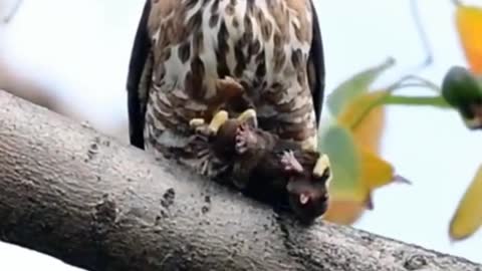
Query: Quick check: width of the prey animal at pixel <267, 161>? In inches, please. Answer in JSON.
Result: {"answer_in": 2.0}
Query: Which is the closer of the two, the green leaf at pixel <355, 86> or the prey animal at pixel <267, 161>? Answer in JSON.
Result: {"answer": "green leaf"}
